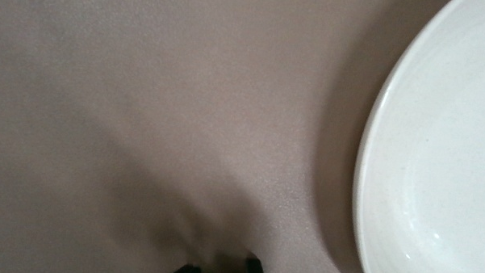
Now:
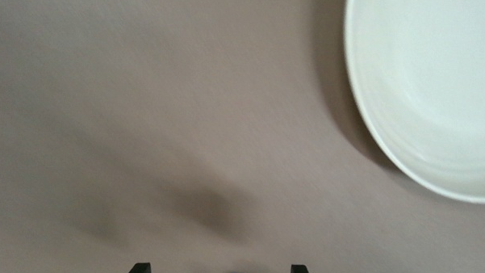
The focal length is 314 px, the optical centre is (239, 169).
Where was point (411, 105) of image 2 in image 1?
[413, 233]
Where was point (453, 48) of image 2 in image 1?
[471, 178]
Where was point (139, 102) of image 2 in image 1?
[79, 179]
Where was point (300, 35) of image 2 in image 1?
[303, 132]
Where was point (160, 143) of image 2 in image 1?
[98, 234]
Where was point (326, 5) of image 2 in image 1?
[340, 102]
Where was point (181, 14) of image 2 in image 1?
[157, 79]
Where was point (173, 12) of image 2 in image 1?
[147, 75]
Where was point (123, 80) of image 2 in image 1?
[62, 148]
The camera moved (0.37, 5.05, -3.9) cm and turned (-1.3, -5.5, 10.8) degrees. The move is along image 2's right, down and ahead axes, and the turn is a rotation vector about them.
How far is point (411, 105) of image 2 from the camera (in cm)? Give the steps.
Match in image 1: (413, 233)
Lens distortion: small
Corrected for the turn = (413, 233) rotated by (1.3, 5.5, -10.8) degrees = (463, 191)
Parallax in y = 191 - 105 = 86 px
Pixels from centre = 191 - 169 = 22 px
Depth = (focal length * move down - pixels from centre * move ahead) / parallax = (314 * 5.05 - 22 * (-3.9)) / 86 = (1585.7 - (-85.8)) / 86 = 1671.5 / 86 = 19.4 cm
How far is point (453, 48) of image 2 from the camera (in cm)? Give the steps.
Match in image 1: (471, 178)
Lens distortion: small
Corrected for the turn = (471, 178) rotated by (1.3, 5.5, -10.8) degrees = (518, 121)
Parallax in y = 121 - 48 = 73 px
Pixels from centre = 121 - 169 = -48 px
Depth = (focal length * move down - pixels from centre * move ahead) / parallax = (314 * 5.05 - (-48) * (-3.9)) / 73 = (1585.7 - 187.2) / 73 = 1398.5 / 73 = 19.2 cm
